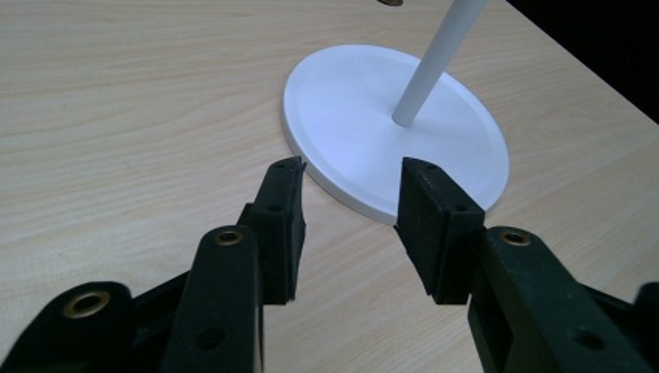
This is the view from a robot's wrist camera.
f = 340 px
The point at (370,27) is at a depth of 0.40 meters.
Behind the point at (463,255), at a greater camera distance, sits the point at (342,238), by 0.15 meters.
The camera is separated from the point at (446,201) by 0.08 meters.
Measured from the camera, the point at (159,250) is 0.19 meters away.
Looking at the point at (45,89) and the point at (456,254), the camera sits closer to the point at (456,254).
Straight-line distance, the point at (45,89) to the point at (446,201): 0.29 meters.
